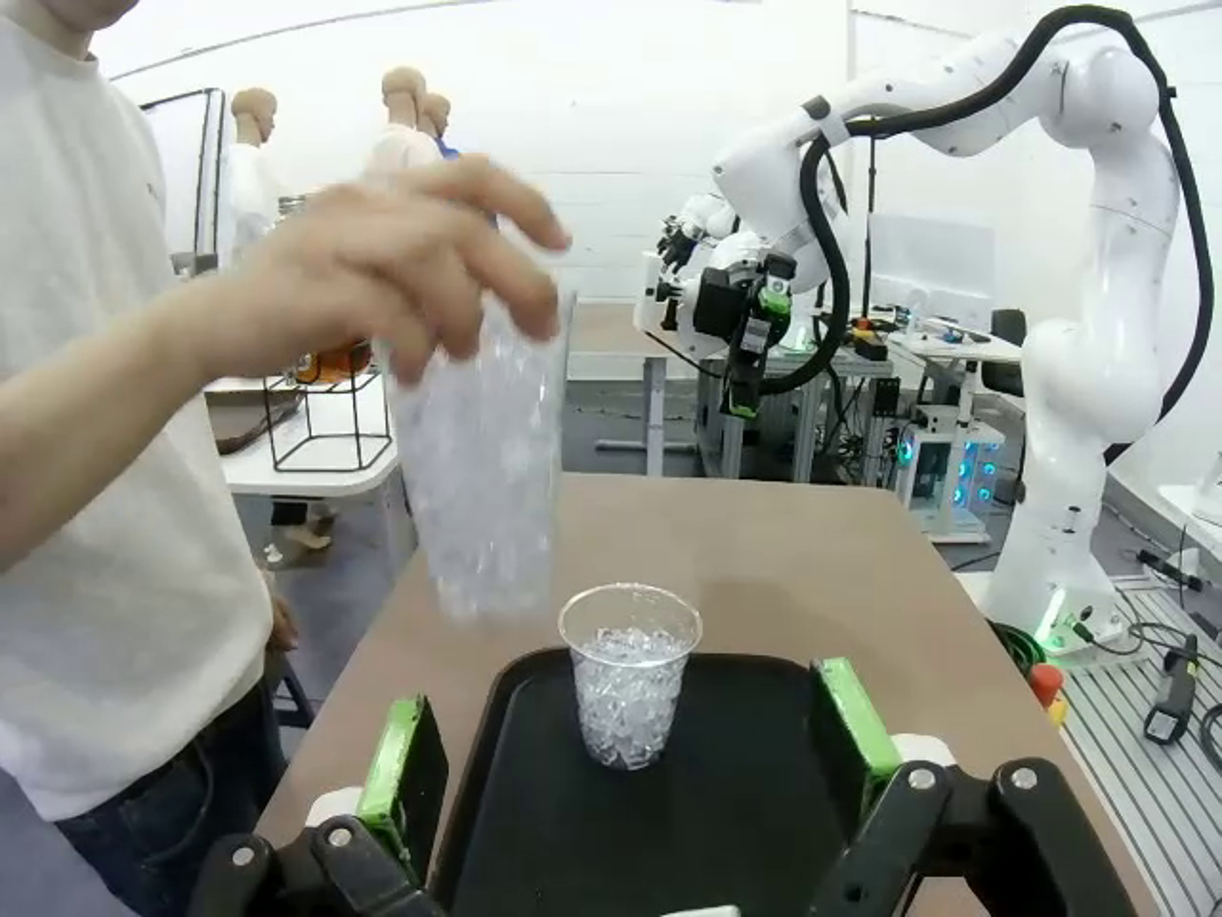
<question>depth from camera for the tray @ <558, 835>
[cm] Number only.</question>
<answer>38.8</answer>
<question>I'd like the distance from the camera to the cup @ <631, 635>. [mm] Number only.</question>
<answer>466</answer>
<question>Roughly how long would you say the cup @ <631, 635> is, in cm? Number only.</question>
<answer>12.2</answer>
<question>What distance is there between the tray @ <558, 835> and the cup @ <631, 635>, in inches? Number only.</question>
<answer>5.7</answer>
